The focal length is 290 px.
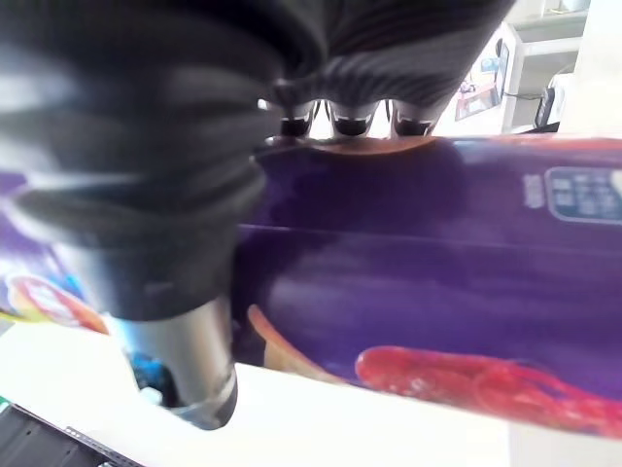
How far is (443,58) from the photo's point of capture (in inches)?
2.44

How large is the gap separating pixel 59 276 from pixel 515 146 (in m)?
0.14

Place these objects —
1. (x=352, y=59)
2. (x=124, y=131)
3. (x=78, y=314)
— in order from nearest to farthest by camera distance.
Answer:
(x=124, y=131), (x=352, y=59), (x=78, y=314)

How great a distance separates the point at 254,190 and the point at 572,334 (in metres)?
0.08

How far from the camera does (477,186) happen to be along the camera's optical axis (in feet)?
0.24

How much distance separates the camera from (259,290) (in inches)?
3.15

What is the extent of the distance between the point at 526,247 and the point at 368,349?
0.04 m

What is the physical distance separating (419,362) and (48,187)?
86 millimetres

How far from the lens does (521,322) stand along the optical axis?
0.219 feet

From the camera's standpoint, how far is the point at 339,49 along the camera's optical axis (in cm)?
6.0

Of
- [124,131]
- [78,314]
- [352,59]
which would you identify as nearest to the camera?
[124,131]

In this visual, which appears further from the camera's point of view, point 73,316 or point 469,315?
point 73,316

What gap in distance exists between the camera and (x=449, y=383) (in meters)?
0.07

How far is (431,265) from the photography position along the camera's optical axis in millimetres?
70

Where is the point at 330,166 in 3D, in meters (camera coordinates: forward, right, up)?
(0.084, 0.008, 0.023)

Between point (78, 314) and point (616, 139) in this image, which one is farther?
point (78, 314)

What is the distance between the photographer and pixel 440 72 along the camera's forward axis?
6.6cm

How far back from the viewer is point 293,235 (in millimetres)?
76

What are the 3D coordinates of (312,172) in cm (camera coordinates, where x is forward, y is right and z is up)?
(8.4, 0.3, 2.1)

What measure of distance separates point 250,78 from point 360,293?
2.06 inches

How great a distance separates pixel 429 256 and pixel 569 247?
1.15 inches

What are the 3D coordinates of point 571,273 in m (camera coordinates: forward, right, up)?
(0.063, 0.058, -0.006)

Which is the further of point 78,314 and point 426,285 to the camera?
point 78,314
